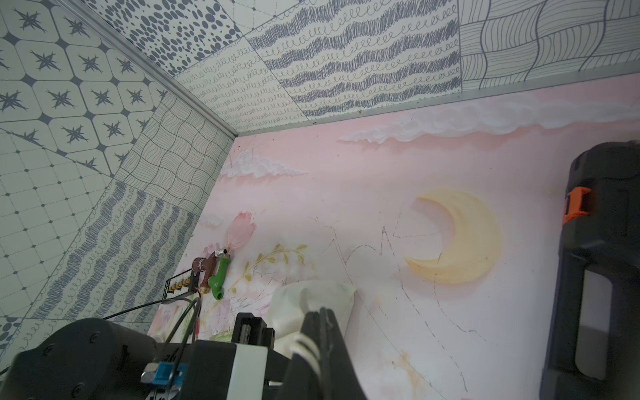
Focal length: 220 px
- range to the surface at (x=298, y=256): 506 mm
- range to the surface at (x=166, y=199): 765 mm
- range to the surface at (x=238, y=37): 522 mm
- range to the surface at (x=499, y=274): 315 mm
